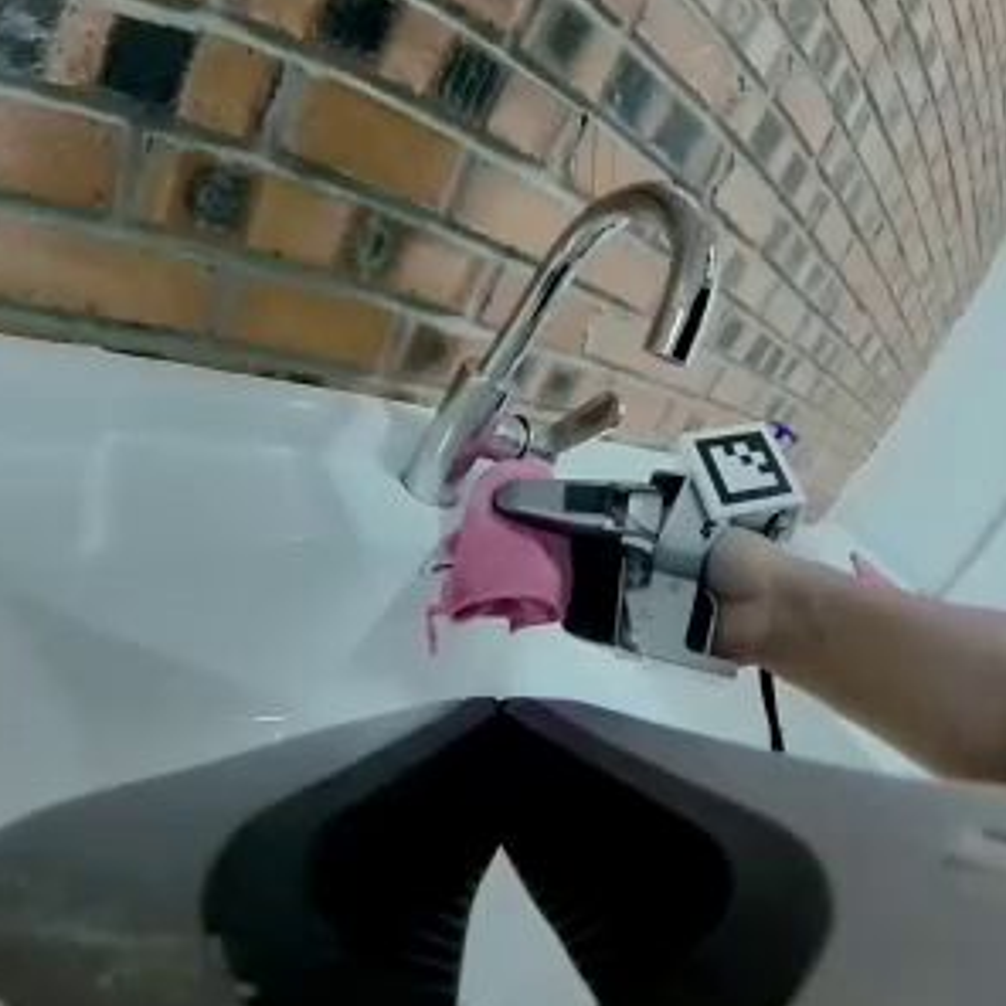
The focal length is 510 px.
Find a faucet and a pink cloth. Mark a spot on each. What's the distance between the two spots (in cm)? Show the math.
Faucet: at (477, 423), depth ≈ 35.6 cm
Pink cloth: at (508, 572), depth ≈ 30.9 cm
Gap across the image ≈ 9.5 cm
Depth gap = 35.6 - 30.9 = 4.7 cm
Total distance = √(gap across the image² + depth gap²) = √(9.5² + 4.7²) = 10.6 cm
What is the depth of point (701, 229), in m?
0.216
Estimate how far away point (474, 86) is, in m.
0.291
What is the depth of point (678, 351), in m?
0.212
